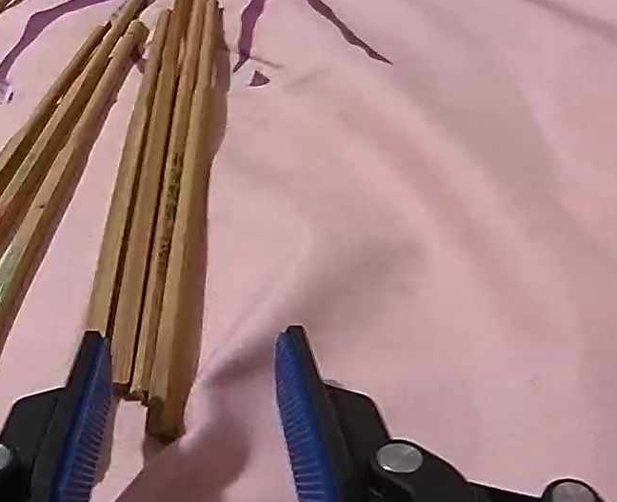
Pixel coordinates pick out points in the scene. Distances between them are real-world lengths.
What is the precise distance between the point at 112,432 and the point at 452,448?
0.255ft

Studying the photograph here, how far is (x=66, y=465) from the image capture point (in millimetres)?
75

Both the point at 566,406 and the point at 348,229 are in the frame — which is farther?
the point at 348,229

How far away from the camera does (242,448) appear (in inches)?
4.94

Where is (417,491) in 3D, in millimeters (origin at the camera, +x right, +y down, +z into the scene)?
(16, 32, 73)

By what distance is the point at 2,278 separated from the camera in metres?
0.155

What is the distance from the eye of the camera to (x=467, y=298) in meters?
0.147

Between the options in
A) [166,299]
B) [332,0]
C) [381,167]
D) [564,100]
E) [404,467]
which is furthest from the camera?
[332,0]

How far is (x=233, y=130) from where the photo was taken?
19.5 centimetres

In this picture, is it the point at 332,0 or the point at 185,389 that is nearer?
the point at 185,389

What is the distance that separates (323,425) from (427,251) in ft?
0.259

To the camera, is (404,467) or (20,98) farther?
(20,98)

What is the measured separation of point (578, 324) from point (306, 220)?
81 millimetres

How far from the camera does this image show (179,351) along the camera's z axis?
0.461 feet

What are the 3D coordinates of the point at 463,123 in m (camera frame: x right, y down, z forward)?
(0.053, -0.042, 0.190)

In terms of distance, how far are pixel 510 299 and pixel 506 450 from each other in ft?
0.132

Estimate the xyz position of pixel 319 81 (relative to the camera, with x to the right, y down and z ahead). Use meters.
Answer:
(0.005, -0.061, 0.207)

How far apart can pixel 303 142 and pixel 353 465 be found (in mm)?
127

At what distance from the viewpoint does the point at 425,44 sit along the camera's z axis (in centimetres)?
22.0

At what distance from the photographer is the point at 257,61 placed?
0.721ft

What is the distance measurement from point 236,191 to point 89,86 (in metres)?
0.090

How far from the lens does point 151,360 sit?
0.140 metres

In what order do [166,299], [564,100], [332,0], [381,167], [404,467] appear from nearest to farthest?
[404,467] → [166,299] → [381,167] → [564,100] → [332,0]
